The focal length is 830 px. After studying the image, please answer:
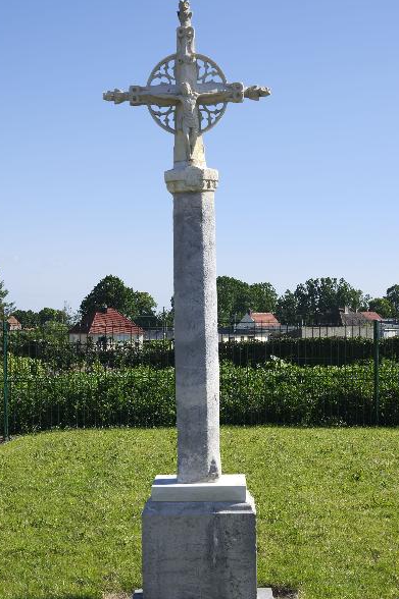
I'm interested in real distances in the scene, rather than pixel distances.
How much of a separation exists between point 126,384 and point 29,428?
6.48 ft

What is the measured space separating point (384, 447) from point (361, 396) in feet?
9.16

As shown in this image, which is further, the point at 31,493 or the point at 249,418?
the point at 249,418

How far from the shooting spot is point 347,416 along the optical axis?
15.3 m

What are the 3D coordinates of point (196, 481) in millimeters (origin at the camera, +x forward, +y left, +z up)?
(5549, 21, -1230)

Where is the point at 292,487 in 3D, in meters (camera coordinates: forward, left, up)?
(9.65, -1.09, -2.21)

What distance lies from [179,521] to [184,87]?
2.95 metres

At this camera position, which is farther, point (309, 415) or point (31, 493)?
point (309, 415)

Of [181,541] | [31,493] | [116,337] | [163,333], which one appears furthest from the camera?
[116,337]

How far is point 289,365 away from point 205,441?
35.8 ft

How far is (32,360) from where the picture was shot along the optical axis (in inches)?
674

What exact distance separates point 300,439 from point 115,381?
3917 mm

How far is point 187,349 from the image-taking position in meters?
5.63

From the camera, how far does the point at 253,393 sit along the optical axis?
603 inches

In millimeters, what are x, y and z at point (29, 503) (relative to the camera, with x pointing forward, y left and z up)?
(9064, 1881, -2259)

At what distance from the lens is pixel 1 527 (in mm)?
8088

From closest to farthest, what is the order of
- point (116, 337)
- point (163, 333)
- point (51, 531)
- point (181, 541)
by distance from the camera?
point (181, 541) → point (51, 531) → point (163, 333) → point (116, 337)

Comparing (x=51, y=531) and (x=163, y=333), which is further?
(x=163, y=333)

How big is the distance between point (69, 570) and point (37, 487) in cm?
344

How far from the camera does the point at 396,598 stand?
5.87 meters

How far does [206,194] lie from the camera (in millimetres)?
5726

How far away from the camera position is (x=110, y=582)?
6339 mm

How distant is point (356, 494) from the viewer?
9.32m
